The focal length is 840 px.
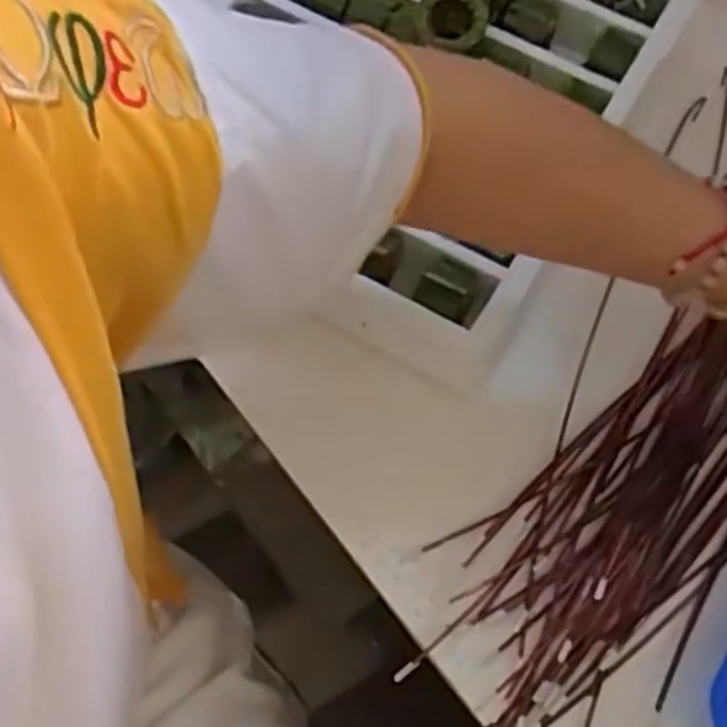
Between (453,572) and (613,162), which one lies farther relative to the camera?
(453,572)

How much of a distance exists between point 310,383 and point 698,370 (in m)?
0.224

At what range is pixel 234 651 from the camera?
1.723 ft

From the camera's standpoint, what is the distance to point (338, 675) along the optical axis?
1005 mm

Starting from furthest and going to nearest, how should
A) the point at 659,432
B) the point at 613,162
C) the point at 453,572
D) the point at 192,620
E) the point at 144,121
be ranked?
1. the point at 192,620
2. the point at 659,432
3. the point at 453,572
4. the point at 613,162
5. the point at 144,121

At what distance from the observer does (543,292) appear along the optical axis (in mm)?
501

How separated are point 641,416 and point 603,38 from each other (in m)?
0.239

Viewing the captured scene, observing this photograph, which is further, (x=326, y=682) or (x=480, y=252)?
(x=326, y=682)

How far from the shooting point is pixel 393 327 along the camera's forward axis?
1.505 ft

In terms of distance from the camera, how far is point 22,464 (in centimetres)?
24.5

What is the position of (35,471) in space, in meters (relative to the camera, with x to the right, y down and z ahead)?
(-0.098, 0.033, 0.250)

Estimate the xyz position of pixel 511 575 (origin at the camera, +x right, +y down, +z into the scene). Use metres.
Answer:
(0.077, 0.111, 0.427)

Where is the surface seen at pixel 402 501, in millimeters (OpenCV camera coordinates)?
(21, 76, 451)

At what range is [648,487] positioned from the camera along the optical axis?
1.511 ft

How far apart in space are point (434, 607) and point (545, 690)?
0.223 ft

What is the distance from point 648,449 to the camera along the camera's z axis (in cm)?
47.1

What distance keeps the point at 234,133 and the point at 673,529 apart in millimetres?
325

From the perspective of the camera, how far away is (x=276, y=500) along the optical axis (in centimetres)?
101.3

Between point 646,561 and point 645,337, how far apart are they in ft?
0.434

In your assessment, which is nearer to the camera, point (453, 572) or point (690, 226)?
point (690, 226)

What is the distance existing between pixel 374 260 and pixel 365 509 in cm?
13.4

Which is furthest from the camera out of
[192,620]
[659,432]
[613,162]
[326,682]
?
[326,682]

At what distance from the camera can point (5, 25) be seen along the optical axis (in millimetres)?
196
